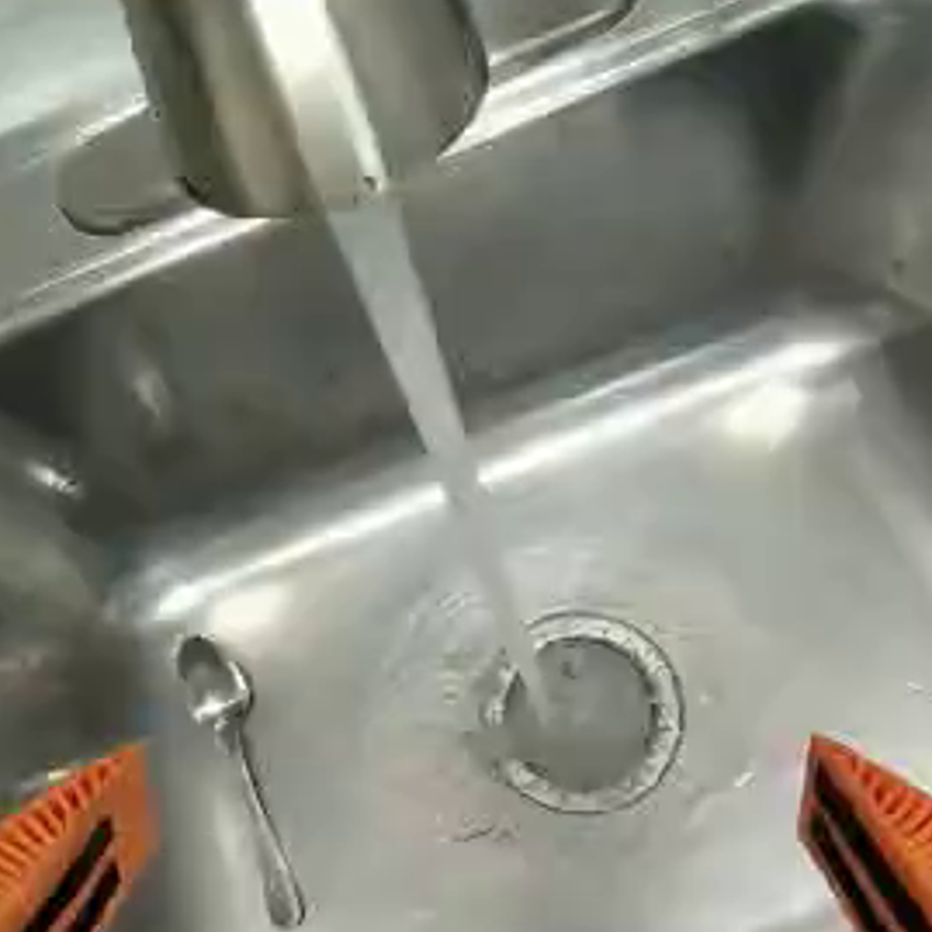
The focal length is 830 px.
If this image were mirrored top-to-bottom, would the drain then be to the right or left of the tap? Right.
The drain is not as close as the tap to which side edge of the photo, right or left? Left.
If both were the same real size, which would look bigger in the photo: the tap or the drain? The tap.
